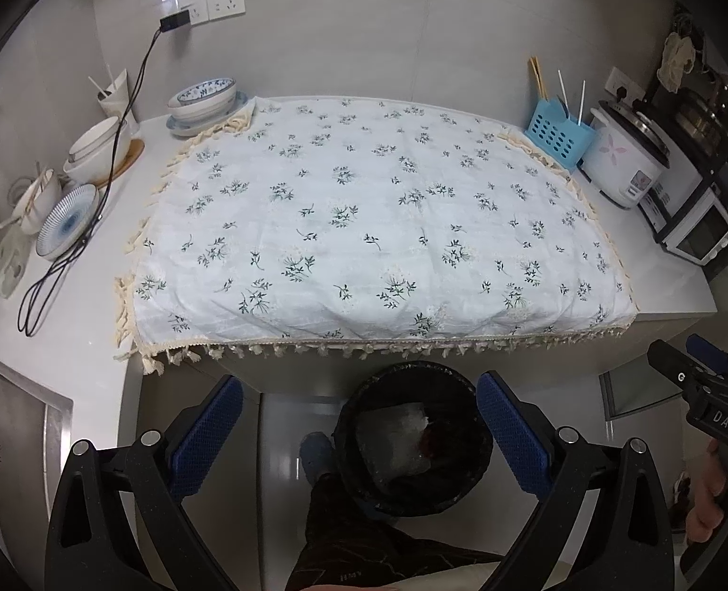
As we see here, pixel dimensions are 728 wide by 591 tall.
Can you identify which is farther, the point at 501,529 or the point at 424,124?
the point at 501,529

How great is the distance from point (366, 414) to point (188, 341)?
404 mm

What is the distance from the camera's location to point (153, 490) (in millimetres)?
44

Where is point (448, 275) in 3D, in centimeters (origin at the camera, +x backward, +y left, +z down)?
(-34.4, -10.3, -2.4)

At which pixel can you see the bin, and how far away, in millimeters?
(416,436), 614 millimeters

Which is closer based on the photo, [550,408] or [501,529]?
[501,529]

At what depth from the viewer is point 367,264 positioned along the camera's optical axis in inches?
13.42

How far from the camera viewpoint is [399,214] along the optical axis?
0.38 meters

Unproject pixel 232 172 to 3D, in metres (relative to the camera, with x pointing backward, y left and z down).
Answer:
(-0.407, 0.212, -0.201)

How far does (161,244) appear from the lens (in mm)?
328

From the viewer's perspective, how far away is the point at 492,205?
1.381 ft

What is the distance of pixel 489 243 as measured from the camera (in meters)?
0.38

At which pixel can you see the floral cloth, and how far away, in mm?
(371, 214), 381 mm

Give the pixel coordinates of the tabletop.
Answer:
(668, 290)

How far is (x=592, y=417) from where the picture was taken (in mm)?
1062

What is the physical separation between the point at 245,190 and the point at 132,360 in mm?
285

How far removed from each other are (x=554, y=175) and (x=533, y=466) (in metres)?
0.67

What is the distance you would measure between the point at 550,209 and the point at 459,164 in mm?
192

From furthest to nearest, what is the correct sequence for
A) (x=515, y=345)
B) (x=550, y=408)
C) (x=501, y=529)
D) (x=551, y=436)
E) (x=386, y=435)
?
(x=550, y=408) > (x=501, y=529) > (x=386, y=435) > (x=515, y=345) > (x=551, y=436)

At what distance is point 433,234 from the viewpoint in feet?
1.23
